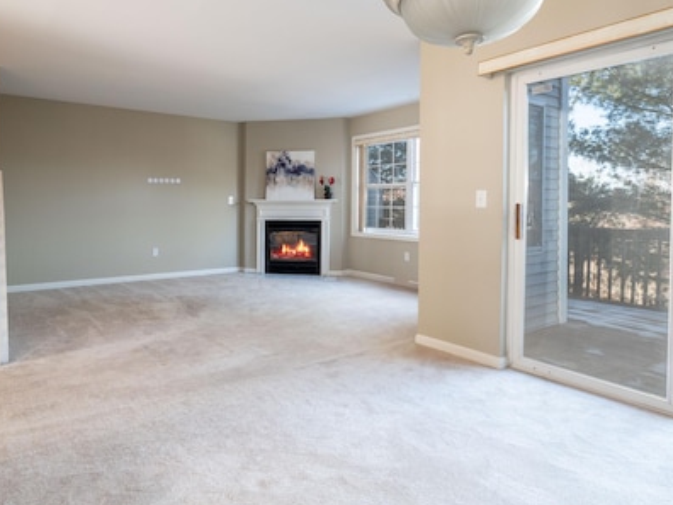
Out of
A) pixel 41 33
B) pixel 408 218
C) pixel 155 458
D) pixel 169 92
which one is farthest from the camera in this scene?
pixel 408 218

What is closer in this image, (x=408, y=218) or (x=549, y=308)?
(x=549, y=308)

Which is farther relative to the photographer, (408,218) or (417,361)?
(408,218)

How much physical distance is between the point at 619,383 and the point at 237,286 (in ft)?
14.3

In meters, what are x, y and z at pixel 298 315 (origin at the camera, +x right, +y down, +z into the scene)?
(-0.40, 0.61, 4.71)

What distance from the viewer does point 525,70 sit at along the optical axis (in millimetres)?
3201

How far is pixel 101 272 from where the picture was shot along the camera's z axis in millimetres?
6142

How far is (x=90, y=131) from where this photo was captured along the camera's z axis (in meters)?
5.94

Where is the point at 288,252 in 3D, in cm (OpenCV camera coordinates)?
(-80, -1, 746)

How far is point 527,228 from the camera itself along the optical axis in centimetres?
330

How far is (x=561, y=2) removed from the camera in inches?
117

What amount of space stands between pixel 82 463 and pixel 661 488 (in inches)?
90.7

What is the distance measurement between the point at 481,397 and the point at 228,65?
3.57 m

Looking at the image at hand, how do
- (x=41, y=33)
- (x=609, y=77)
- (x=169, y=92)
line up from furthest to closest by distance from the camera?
(x=169, y=92) > (x=41, y=33) > (x=609, y=77)

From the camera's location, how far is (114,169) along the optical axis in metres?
6.19

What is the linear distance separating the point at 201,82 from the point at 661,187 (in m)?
4.19

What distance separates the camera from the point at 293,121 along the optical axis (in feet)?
24.2

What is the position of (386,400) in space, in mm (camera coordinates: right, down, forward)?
(259, 818, 2747)

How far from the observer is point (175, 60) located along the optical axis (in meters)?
4.22

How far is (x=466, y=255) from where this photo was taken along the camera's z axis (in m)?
3.56

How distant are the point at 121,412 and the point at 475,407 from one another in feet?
6.17

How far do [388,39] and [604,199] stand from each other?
2.02 m

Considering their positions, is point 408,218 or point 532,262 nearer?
point 532,262
